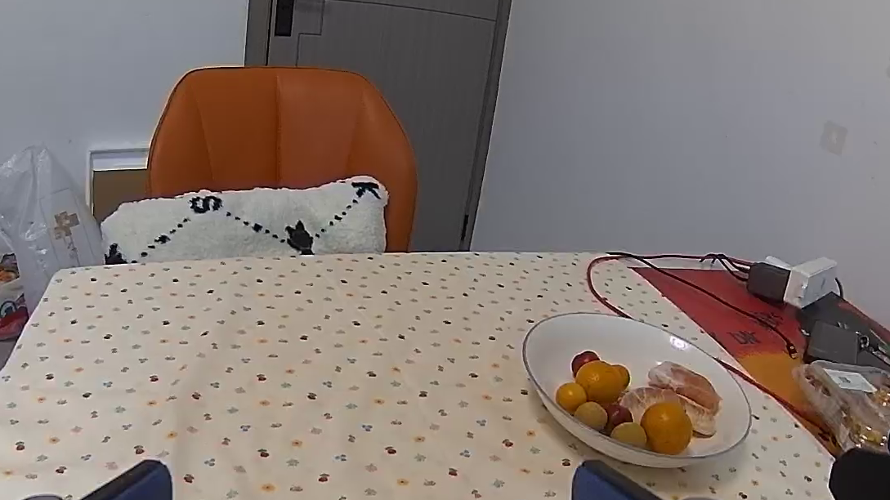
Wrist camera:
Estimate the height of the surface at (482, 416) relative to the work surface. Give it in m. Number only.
0.000
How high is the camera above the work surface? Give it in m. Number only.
0.280
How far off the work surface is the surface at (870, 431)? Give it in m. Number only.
0.043
